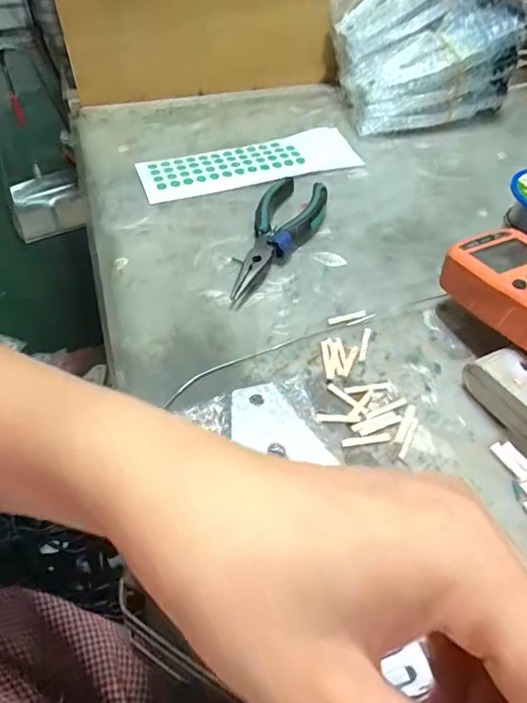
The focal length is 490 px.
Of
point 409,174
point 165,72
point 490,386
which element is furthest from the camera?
point 165,72

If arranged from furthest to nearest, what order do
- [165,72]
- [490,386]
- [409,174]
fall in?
[165,72] > [409,174] > [490,386]

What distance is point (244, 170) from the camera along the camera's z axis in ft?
1.56

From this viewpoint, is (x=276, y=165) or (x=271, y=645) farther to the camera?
(x=276, y=165)

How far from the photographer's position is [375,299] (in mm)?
379

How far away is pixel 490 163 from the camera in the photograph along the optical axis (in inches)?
20.59

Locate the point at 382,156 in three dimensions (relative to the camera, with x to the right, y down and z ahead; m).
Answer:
(0.124, -0.205, 0.513)

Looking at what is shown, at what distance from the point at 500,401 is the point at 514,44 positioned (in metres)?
0.42

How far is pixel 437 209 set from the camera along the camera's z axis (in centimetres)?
46.2

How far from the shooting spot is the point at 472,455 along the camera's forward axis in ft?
0.98

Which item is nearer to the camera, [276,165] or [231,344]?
[231,344]

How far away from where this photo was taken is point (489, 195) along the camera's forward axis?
48.1cm

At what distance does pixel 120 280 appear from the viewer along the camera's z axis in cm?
37.9

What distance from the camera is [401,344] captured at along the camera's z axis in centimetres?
35.3

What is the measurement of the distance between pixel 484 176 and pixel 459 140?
2.59 inches

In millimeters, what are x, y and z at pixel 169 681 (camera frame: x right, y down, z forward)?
(-69, 242, 360)

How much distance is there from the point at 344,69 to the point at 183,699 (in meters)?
0.63

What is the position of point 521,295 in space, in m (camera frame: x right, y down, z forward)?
(0.161, -0.035, 0.305)

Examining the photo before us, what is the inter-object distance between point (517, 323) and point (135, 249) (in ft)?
0.95

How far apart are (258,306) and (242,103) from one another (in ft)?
1.00

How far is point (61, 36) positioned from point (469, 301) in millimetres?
514

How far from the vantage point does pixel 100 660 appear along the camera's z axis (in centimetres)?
35.1

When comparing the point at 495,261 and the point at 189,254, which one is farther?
the point at 189,254
